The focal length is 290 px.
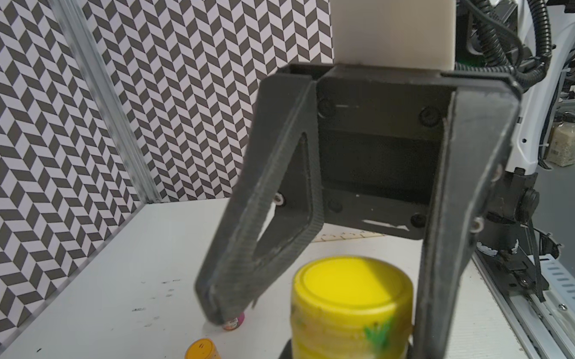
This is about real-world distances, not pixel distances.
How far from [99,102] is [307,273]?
0.75 meters

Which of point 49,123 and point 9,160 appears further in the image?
point 49,123

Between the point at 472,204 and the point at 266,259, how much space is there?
62mm

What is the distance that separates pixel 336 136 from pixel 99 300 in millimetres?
568

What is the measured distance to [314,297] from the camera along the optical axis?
2.76 inches

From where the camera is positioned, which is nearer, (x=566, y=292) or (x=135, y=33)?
(x=566, y=292)

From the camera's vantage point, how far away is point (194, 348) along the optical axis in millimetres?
372

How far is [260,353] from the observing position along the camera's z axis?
0.38m

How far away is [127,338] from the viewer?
0.46 m

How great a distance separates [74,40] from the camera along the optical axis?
0.65 metres

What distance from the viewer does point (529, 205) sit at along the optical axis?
13.44 inches

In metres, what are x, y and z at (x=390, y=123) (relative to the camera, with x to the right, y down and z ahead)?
(0.040, -0.020, 0.104)

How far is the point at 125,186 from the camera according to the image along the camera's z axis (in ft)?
2.46

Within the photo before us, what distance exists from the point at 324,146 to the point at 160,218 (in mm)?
685

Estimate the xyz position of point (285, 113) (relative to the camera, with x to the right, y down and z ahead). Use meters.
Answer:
(0.001, -0.020, 0.098)

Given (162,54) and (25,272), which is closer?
(25,272)

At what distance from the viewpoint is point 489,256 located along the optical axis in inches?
16.37
